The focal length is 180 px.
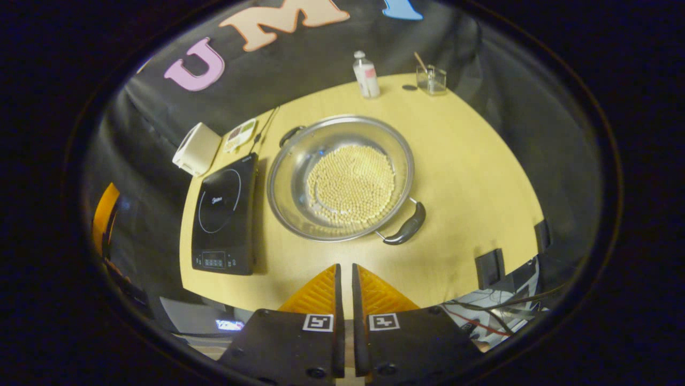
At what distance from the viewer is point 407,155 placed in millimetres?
265

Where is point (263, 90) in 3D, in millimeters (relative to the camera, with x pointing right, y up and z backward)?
(-316, 476, -501)

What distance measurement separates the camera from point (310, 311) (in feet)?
0.242

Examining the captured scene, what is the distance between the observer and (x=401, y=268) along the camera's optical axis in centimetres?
25.0

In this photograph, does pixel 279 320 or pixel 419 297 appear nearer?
pixel 279 320

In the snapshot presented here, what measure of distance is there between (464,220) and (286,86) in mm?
740

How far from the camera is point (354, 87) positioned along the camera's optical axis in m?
0.523

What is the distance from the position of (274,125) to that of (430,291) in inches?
27.41

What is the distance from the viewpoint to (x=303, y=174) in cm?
37.0

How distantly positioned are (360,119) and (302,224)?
26.3 centimetres

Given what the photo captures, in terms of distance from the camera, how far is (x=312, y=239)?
0.827ft

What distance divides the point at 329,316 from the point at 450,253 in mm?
255

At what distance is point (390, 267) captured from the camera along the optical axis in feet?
0.841

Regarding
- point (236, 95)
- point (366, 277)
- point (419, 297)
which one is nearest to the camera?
point (366, 277)

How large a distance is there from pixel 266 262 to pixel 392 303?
0.330 metres

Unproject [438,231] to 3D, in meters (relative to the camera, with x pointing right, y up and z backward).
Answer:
(0.163, -0.066, -0.257)

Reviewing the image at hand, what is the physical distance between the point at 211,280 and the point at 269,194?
0.406 metres

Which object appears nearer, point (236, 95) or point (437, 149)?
point (437, 149)

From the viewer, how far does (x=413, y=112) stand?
39.0 cm

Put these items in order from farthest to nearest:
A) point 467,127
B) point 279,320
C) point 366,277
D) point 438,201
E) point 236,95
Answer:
point 236,95 → point 467,127 → point 438,201 → point 366,277 → point 279,320

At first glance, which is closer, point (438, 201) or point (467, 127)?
point (438, 201)

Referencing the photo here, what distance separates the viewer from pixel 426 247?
253 millimetres

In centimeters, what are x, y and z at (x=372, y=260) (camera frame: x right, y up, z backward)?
(5.0, -12.1, -27.1)
